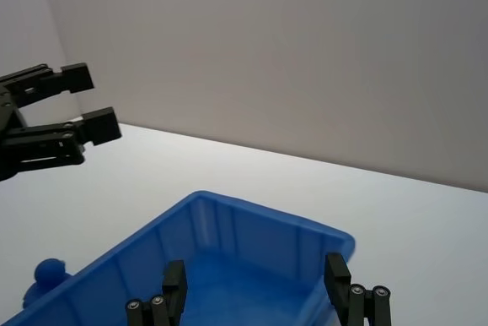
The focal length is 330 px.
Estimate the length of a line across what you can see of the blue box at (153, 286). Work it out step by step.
Real span ≈ 26.1 cm
Edges: (12, 317), (354, 243)
Span in pixels = sqrt((354 - 12)^2 + (317 - 243)^2) = 350 px
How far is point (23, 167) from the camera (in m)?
0.183
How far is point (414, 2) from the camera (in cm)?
40.3
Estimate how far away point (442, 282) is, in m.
0.321
